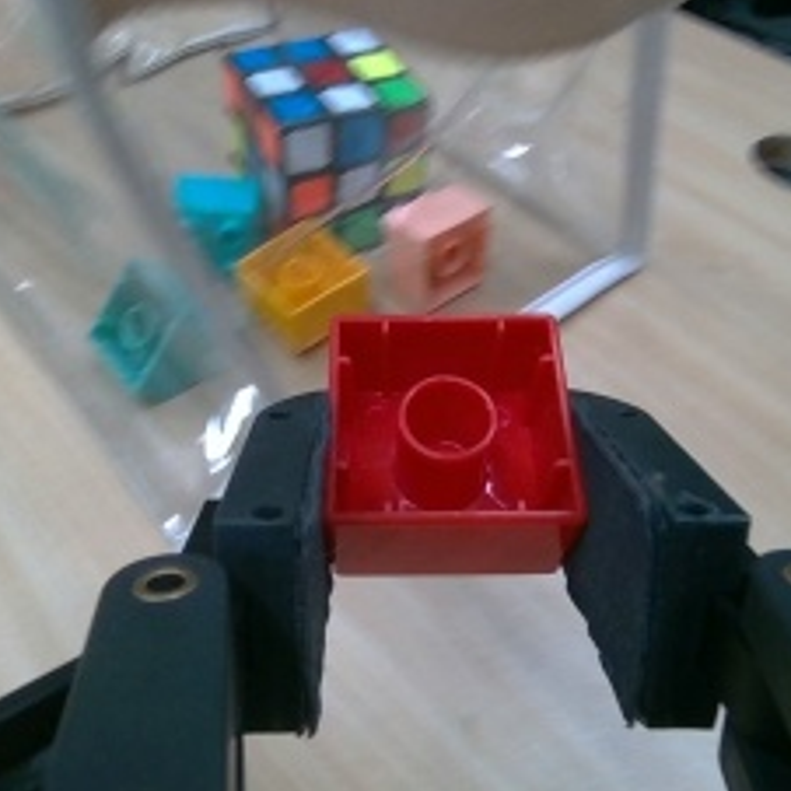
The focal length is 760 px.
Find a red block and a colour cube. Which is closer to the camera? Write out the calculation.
Red block: at (453, 498), depth ≈ 9.3 cm
Colour cube: at (327, 96), depth ≈ 24.9 cm
Depths: 9.3 < 24.9
Closer to the camera: red block
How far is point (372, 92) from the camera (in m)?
0.254
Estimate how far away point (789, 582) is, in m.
0.065
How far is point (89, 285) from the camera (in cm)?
27.1
